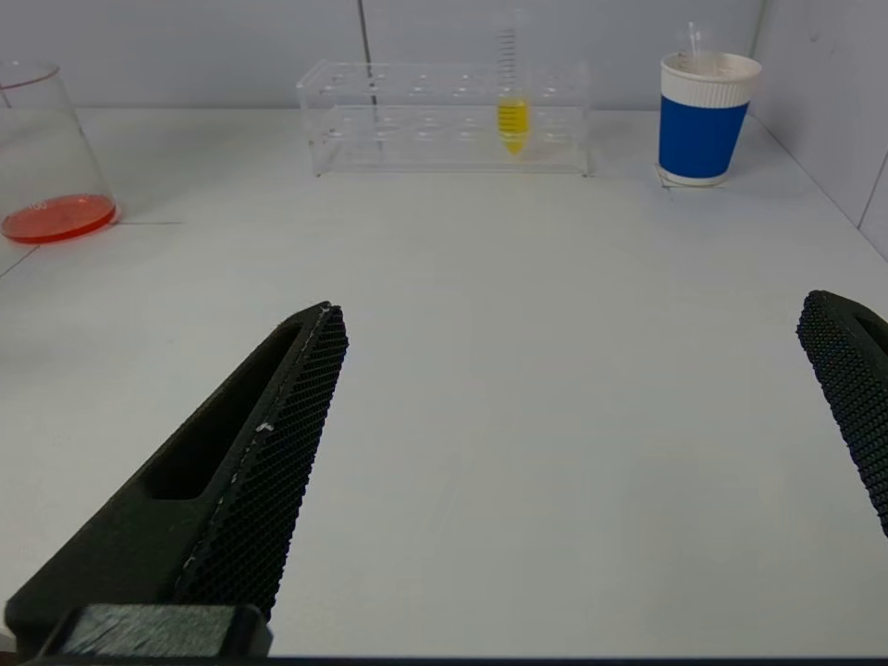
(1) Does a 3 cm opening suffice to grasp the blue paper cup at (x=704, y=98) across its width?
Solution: no
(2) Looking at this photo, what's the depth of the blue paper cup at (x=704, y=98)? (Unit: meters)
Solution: 0.449 m
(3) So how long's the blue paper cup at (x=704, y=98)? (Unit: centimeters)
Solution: 11.0 cm
